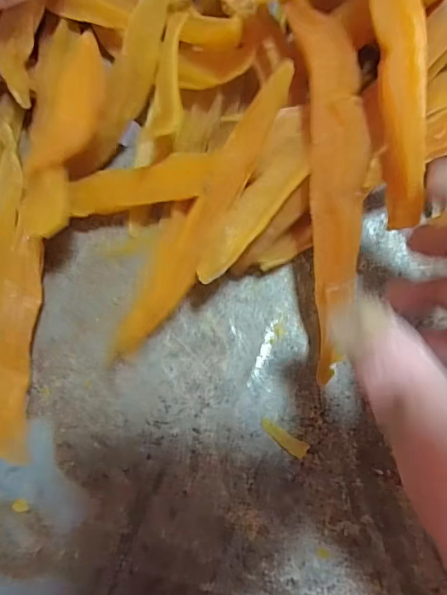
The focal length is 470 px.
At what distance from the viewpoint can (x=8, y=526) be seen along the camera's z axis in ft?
0.707

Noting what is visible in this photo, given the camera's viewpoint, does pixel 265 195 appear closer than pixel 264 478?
Yes

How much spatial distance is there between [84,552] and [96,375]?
0.080 metres

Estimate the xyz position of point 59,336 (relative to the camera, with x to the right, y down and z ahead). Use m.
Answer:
(-0.079, 0.019, 0.226)

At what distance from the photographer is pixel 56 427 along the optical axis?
0.720 ft

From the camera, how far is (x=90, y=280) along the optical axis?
8.97 inches

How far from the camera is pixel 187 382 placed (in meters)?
0.217

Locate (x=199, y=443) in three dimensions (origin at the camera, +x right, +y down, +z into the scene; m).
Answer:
(-0.011, 0.066, 0.212)

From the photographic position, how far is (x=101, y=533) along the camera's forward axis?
212mm

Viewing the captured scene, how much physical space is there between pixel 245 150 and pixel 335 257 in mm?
54

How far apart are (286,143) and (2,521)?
21.0 centimetres

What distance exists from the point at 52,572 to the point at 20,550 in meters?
0.018

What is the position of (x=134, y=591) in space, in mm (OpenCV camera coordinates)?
(-40, 131, 208)

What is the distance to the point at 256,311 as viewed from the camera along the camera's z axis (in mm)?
218

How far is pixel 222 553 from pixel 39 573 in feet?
0.277

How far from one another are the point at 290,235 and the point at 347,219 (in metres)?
0.033

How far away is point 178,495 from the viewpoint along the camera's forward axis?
211 millimetres

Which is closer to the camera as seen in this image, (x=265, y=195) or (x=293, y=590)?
(x=265, y=195)

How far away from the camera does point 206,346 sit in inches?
8.58

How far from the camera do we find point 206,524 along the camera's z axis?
0.209 metres

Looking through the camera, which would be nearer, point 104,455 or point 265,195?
point 265,195
